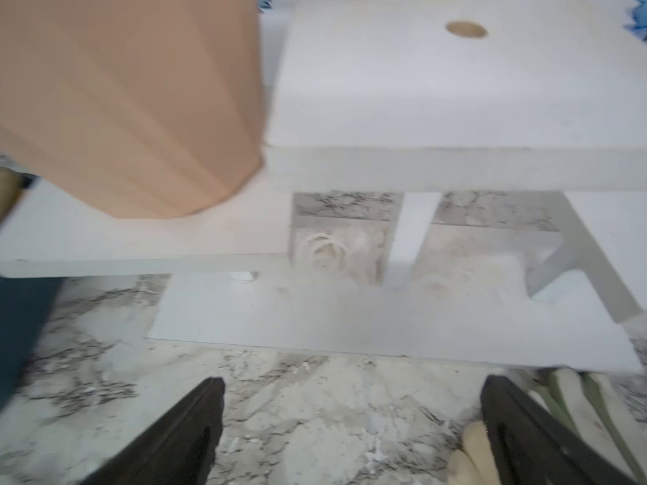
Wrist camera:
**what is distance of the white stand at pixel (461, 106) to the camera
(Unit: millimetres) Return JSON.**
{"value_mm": 78}

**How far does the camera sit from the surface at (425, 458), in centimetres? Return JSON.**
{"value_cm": 22.0}

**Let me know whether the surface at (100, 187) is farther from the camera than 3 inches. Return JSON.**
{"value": true}

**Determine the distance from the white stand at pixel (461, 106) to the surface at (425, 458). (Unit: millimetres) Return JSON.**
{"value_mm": 253}

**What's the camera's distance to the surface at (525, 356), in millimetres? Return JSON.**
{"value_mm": 244}

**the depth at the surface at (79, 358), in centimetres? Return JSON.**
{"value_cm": 28.2}

